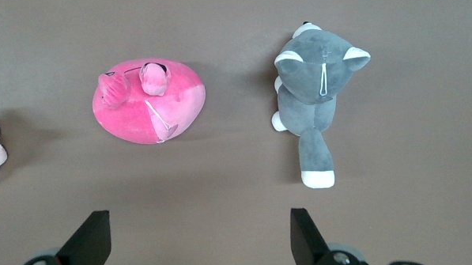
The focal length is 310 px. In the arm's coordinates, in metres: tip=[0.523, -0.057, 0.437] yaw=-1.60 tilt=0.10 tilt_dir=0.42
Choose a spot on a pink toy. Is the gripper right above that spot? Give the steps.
Pink toy: at (148, 100)
Where the gripper would land: (223, 127)
Gap right in the image ≈ -0.107 m
Gap up in the image ≈ 0.059 m
Image right, in the arm's axes = (cos(yaw), sin(yaw)) = (cos(-1.60), sin(-1.60)) = (-0.029, -1.000)
Image up, in the arm's axes = (-sin(yaw), cos(yaw)) = (1.000, -0.029)
Move = gap right × image right + gap up × image up = -0.107 × (-0.029, -1.000) + 0.059 × (1.000, -0.029) = (0.062, 0.105) m
New position = tip + move = (0.523, -0.057) + (0.062, 0.105) = (0.585, 0.048) m
Length of the move = √(0.062² + 0.105²) = 0.122 m
Lined up (within 0.02 m)? 0.122 ≥ 0.02, so no
